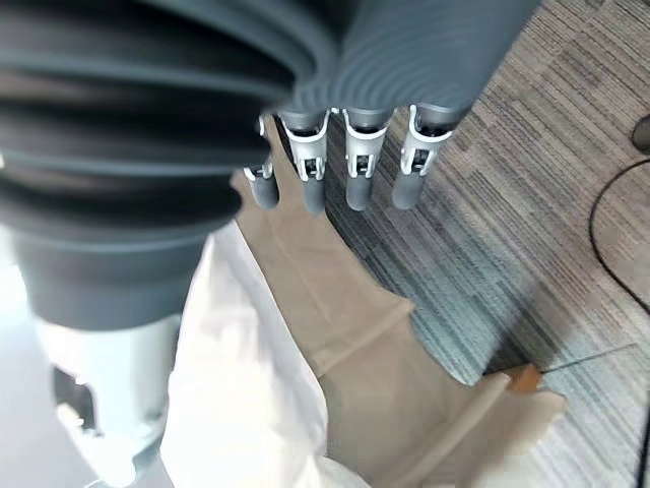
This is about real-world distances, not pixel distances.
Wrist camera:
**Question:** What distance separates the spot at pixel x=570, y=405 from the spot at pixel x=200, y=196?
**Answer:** 86.8 cm

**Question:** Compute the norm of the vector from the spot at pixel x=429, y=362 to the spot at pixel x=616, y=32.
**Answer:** 59.3 cm

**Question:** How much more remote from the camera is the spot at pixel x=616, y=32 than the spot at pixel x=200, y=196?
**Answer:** 41.5 cm

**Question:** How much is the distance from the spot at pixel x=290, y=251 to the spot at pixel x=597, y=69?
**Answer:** 57.1 cm

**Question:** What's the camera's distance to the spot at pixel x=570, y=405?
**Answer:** 65.5 cm

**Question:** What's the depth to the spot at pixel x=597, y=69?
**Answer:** 50.7 cm

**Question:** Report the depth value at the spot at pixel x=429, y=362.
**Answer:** 54.3 cm

